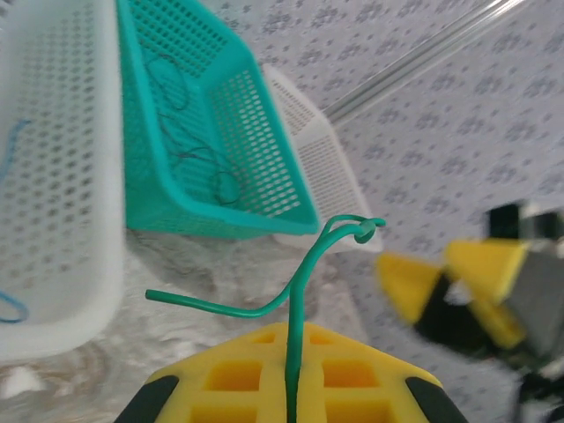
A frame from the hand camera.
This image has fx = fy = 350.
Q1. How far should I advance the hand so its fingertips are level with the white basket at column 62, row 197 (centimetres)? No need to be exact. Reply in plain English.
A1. The along-axis distance from the fingertips to the white basket at column 62, row 197 works out to 13cm.

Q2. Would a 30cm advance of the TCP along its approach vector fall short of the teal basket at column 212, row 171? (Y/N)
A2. Y.

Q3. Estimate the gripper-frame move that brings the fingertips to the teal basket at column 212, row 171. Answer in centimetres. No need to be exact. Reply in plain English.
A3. The fingertips will meet the teal basket at column 212, row 171 after a gripper-frame move of 11cm to the left, 9cm down and 41cm forward.

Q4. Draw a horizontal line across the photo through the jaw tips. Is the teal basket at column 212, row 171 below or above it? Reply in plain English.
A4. The teal basket at column 212, row 171 appears above the jaw tips in the photo.

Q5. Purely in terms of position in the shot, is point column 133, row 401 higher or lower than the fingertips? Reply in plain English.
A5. In the shot, point column 133, row 401 appears lower than the fingertips.

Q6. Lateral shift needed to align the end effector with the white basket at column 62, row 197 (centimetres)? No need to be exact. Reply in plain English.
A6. Laterally, the white basket at column 62, row 197 lies away from the gripper tips by 14cm to the left.

